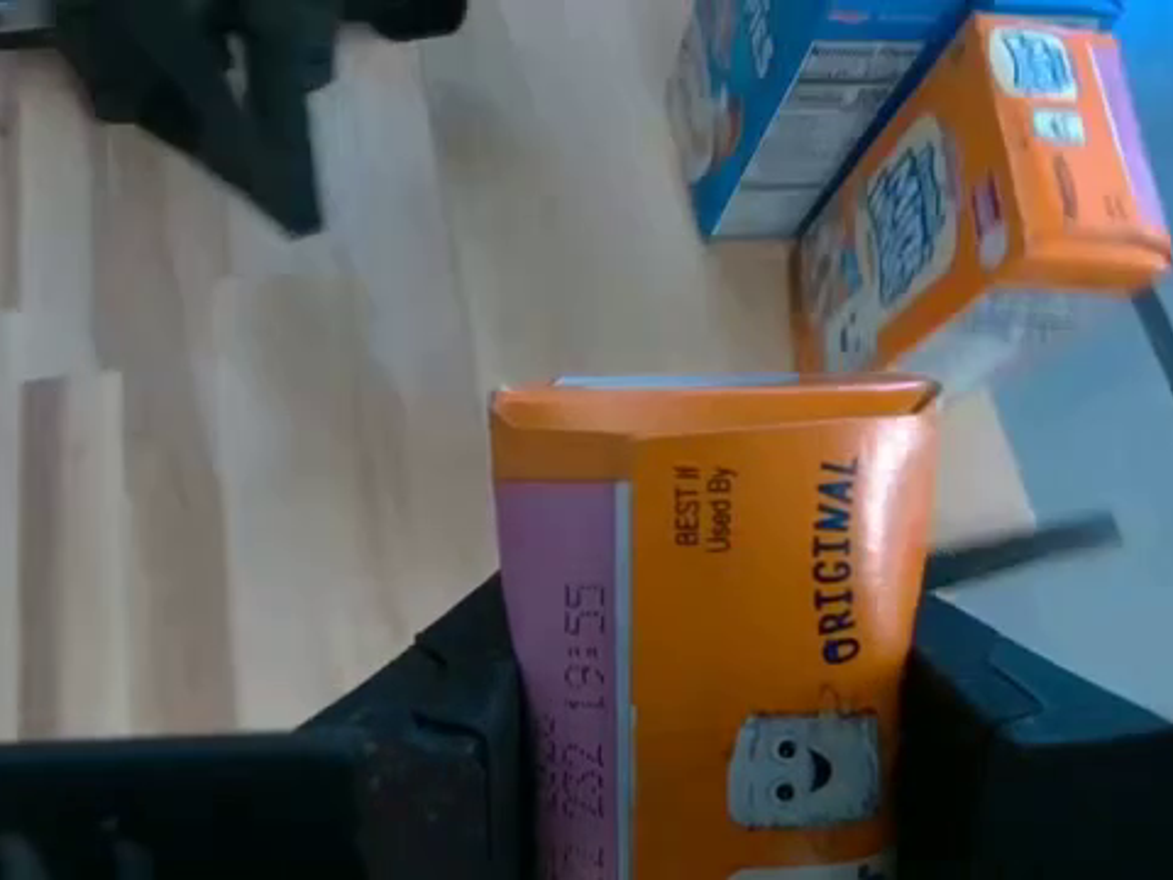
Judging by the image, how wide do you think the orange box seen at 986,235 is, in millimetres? Probably around 114 millimetres.
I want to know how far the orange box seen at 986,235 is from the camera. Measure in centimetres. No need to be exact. Maybe 20 centimetres.
